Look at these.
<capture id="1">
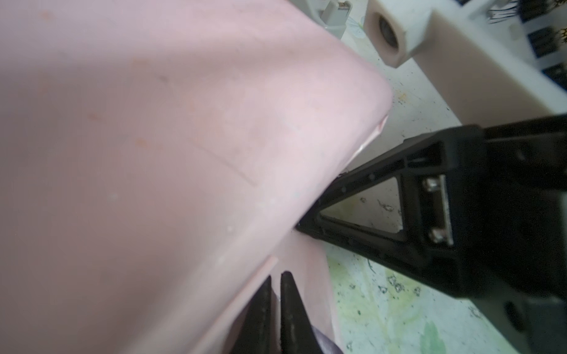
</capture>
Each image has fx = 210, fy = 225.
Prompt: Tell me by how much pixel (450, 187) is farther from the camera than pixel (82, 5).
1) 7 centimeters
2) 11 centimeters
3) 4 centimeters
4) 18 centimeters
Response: 3)

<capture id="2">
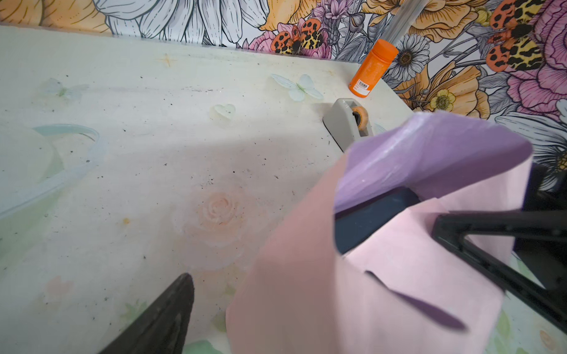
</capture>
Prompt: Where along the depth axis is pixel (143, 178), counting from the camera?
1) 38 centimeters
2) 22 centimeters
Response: 2)

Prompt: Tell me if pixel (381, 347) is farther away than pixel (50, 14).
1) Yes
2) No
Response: 2)

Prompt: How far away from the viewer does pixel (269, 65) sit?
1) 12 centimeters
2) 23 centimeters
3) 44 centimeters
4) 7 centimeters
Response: 3)

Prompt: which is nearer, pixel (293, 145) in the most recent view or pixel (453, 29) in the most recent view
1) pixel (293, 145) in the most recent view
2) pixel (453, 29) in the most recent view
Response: 1)

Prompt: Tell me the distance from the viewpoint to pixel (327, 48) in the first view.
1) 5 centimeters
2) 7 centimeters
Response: 2)

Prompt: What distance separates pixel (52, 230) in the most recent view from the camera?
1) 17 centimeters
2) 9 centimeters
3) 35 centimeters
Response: 1)

